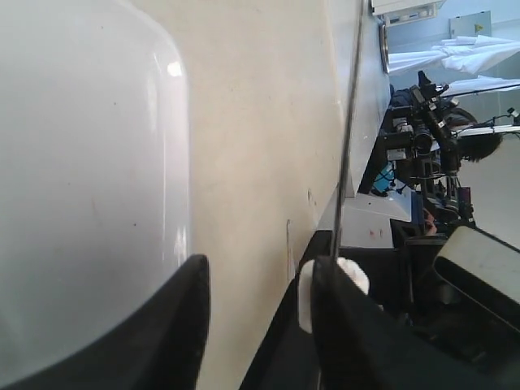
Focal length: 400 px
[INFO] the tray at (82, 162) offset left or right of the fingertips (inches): left 3.3
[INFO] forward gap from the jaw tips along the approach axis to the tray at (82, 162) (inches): 3.1
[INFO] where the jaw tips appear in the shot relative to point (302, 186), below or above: below
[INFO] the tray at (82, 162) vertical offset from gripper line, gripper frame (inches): up 0.5
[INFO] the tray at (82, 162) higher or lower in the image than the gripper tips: higher
